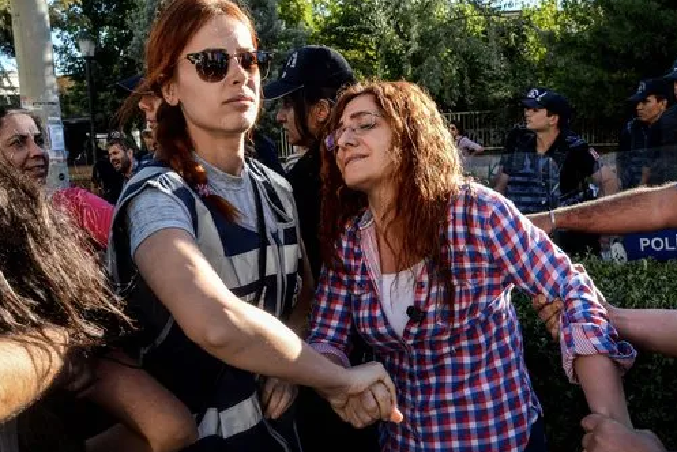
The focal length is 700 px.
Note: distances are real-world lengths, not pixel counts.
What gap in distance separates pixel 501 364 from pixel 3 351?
146cm

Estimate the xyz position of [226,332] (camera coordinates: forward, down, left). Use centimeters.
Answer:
(162, 25, 26)

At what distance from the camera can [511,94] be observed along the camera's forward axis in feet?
84.5

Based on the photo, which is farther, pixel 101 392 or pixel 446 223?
pixel 446 223

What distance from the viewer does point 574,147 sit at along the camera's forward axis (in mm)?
5529

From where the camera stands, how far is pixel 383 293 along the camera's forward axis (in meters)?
2.22

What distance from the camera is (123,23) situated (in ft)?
86.9

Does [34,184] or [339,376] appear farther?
[339,376]

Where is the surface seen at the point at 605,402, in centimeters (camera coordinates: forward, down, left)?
(184, 47, -71)

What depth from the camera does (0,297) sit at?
1259 millimetres

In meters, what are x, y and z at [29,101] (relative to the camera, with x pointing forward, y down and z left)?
(6.58, -1.15, 2.87)

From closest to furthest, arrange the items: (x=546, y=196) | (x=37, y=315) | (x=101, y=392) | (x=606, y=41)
(x=37, y=315) < (x=101, y=392) < (x=546, y=196) < (x=606, y=41)

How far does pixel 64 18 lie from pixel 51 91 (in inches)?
747

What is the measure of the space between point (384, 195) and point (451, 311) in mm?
457

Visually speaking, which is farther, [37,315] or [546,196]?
[546,196]

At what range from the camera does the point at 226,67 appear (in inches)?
81.6

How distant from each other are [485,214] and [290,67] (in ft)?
5.22

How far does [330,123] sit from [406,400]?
98cm

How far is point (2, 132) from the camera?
150 inches

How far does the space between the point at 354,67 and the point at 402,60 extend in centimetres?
292

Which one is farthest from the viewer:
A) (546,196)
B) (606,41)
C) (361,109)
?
(606,41)

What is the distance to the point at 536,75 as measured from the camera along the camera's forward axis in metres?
26.4

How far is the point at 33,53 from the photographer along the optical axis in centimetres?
655
